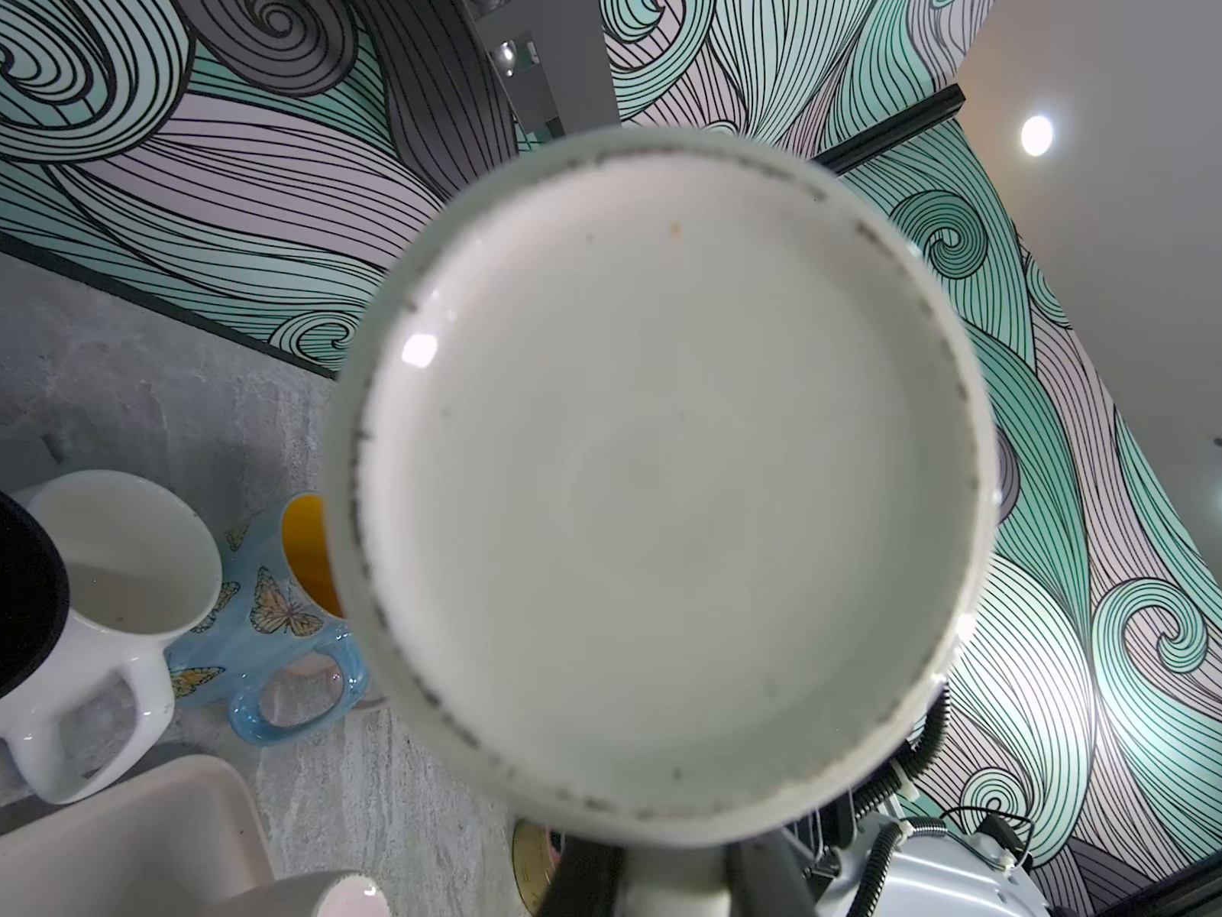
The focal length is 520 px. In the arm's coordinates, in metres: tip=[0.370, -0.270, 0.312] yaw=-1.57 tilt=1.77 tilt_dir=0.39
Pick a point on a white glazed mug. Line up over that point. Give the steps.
White glazed mug: at (136, 545)
Spot straight below the gripper: left of the picture
Gap right in the picture: about -0.146 m (as if seen from straight overhead; perspective puts the point's pixel right of the landing spot)
Gap up in the picture: about 0.184 m
Picture right, in the arm's axes = (cos(yaw), sin(yaw)) = (cos(-1.57), sin(-1.57)) = (0.001, -1.000)
Picture up, in the arm's axes = (-sin(yaw), cos(yaw)) = (1.000, 0.001)
Move = gap right * picture right + gap up * picture up = -0.146 * (0.001, -1.000) + 0.184 * (1.000, 0.001) = (0.184, 0.146) m
Goal = tip + move = (0.370, -0.270) + (0.184, 0.146) = (0.554, -0.124) m
Length of the move = sqrt(0.184^2 + 0.146^2) = 0.235 m
Lined up to begin with (within 0.02 m)? 0.235 >= 0.02, so no
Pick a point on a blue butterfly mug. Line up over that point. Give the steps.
Blue butterfly mug: at (273, 622)
Spot straight below the gripper: left of the picture
Gap right in the picture: about -0.078 m (as if seen from straight overhead; perspective puts the point's pixel right of the landing spot)
Gap up in the picture: about 0.197 m
Picture right, in the arm's axes = (cos(yaw), sin(yaw)) = (cos(-1.57), sin(-1.57)) = (0.001, -1.000)
Picture up, in the arm's axes = (-sin(yaw), cos(yaw)) = (1.000, 0.001)
Move = gap right * picture right + gap up * picture up = -0.078 * (0.001, -1.000) + 0.197 * (1.000, 0.001) = (0.197, 0.078) m
Goal = tip + move = (0.370, -0.270) + (0.197, 0.078) = (0.567, -0.192) m
Length of the move = sqrt(0.197^2 + 0.078^2) = 0.212 m
Lined up to begin with (within 0.02 m)? 0.212 >= 0.02, so no
